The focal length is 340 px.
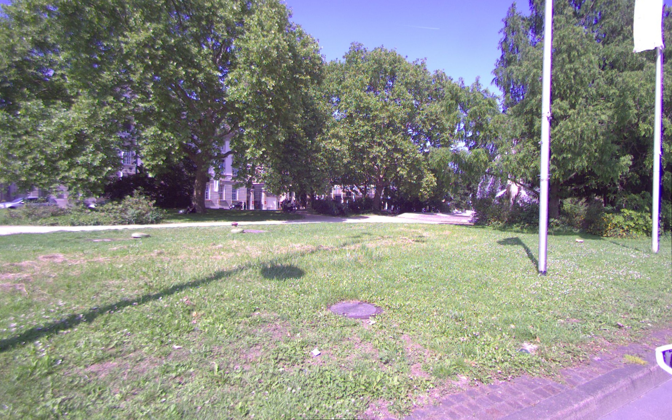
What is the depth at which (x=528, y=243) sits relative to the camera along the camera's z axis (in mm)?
10955

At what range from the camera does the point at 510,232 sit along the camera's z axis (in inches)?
633

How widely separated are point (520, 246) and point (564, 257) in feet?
5.71

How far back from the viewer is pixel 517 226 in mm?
19438

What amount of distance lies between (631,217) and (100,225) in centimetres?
2429

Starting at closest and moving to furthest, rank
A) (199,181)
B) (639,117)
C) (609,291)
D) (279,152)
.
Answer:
1. (609,291)
2. (639,117)
3. (279,152)
4. (199,181)

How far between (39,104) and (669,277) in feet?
86.0

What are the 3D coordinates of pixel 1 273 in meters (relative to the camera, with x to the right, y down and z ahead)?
(-4.16, 0.72, 4.26)

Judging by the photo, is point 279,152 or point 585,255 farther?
point 279,152

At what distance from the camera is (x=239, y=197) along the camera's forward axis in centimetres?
7059

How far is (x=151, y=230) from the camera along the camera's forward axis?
12279mm

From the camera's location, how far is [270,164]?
2450 centimetres

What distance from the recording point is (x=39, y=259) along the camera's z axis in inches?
209

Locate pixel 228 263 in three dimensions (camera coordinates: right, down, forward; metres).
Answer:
(-1.72, 0.77, 5.40)

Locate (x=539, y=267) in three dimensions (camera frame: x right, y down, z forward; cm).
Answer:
(399, 104, 685)

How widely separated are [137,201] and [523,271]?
2065cm

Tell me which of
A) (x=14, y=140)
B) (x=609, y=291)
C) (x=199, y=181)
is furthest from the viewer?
(x=199, y=181)

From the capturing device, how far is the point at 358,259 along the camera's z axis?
21.3 ft

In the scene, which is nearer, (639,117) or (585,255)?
(585,255)

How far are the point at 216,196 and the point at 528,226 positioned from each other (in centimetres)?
5804

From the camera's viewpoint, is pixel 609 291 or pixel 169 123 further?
pixel 169 123

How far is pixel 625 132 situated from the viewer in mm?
16777

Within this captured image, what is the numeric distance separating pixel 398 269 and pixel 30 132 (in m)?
22.9
